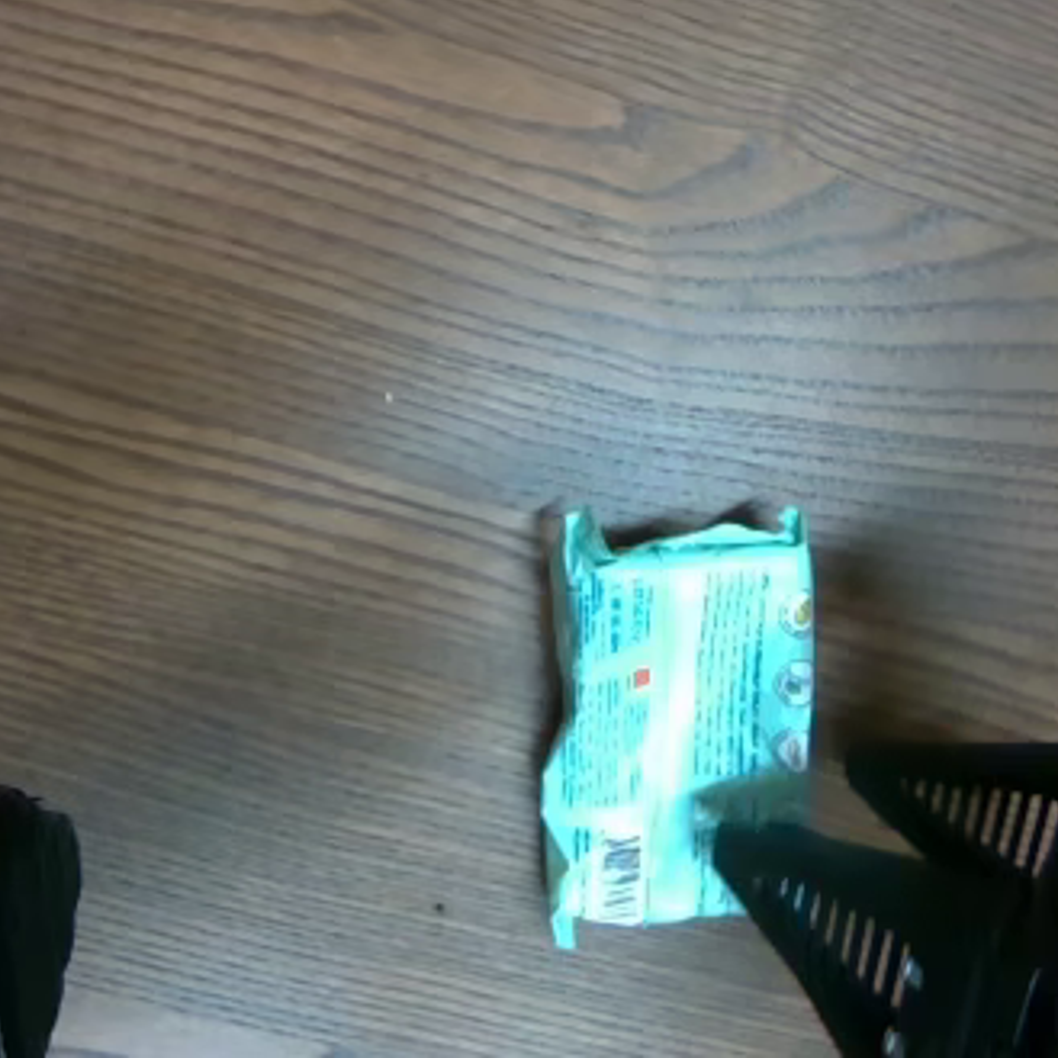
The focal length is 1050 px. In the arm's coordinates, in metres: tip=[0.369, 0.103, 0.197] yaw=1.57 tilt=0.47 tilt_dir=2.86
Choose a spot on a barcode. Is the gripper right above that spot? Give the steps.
Barcode: pixel (622, 895)
Spot straight below the gripper: (441, 598)
Offset right in the picture: about 0.051 m
Offset up in the picture: about -0.082 m
Picture right, in the arm's axes = (cos(yaw), sin(yaw)) = (cos(1.57), sin(1.57)) = (0.001, 1.000)
Picture up, in the arm's axes = (-sin(yaw), cos(yaw)) = (-1.000, 0.001)
Move = offset right * picture right + offset up * picture up = 0.051 * (0.001, 1.000) + (-0.082) * (-1.000, 0.001) = (0.082, 0.051) m
Target = tip + move = (0.369, 0.103) + (0.082, 0.051) = (0.451, 0.154) m
Distance to move = sqrt(0.082^2 + 0.051^2) = 0.097 m
Lined up (within 0.02 m)? 0.097 >= 0.02, so no
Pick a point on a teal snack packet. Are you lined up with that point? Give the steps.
Teal snack packet: pixel (680, 754)
Spot straight below the gripper: (441, 598)
Offset right in the picture: about 0.064 m
Offset up in the picture: about -0.040 m
Picture right, in the arm's axes = (cos(yaw), sin(yaw)) = (cos(1.57), sin(1.57)) = (0.001, 1.000)
Picture up, in the arm's axes = (-sin(yaw), cos(yaw)) = (-1.000, 0.001)
Move = offset right * picture right + offset up * picture up = 0.064 * (0.001, 1.000) + (-0.040) * (-1.000, 0.001) = (0.040, 0.064) m
Target = tip + move = (0.369, 0.103) + (0.040, 0.064) = (0.409, 0.167) m
Distance to move = sqrt(0.040^2 + 0.064^2) = 0.075 m
Lined up (within 0.02 m)? 0.075 >= 0.02, so no
